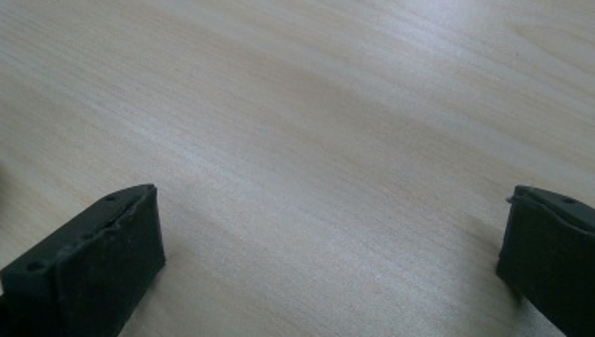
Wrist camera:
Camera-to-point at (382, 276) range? 97 mm
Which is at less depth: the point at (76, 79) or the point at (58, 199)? the point at (58, 199)
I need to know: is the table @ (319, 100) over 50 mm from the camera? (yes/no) yes
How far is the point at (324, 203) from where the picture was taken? 107 mm
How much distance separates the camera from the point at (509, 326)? 91 mm
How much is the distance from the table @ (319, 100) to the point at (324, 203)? 39 mm
